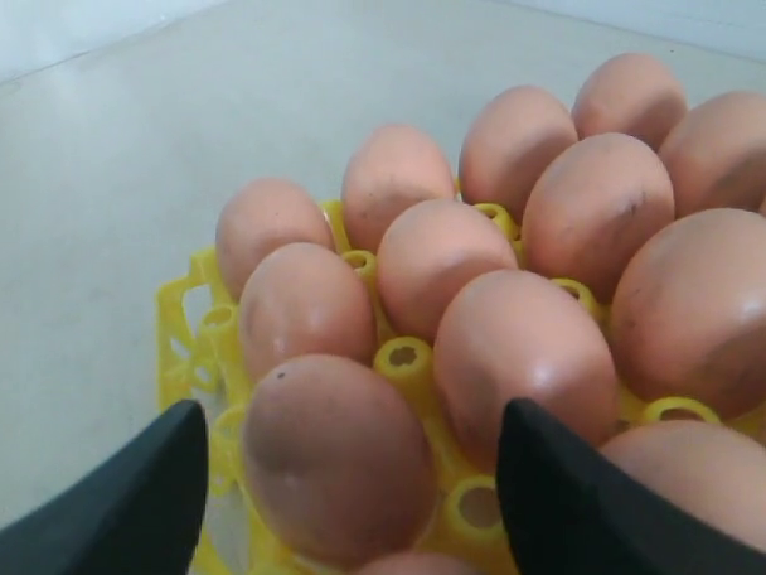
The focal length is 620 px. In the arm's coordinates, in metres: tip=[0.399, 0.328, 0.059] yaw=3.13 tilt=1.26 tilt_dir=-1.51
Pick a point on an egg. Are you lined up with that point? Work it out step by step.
Egg: pixel (338, 459)
Where the gripper would land if it went straight down: (364, 460)
Gap right in the picture ≈ -0.005 m
Gap up in the picture ≈ 0.001 m
Picture right, in the arm's axes = (cos(yaw), sin(yaw)) = (cos(3.13), sin(3.13)) = (-1.000, 0.012)
Picture up, in the arm's axes = (-sin(yaw), cos(yaw)) = (-0.012, -1.000)
Move = gap right × picture right + gap up × picture up = -0.005 × (-1.000, 0.012) + 0.001 × (-0.012, -1.000) = (0.005, -0.001) m
Target = tip + move = (0.399, 0.328) + (0.005, -0.001) = (0.404, 0.327) m
Distance to move = √(0.005² + (-0.001)²) = 0.005 m
Lined up (within 0.02 m)? 0.005 < 0.02, so yes
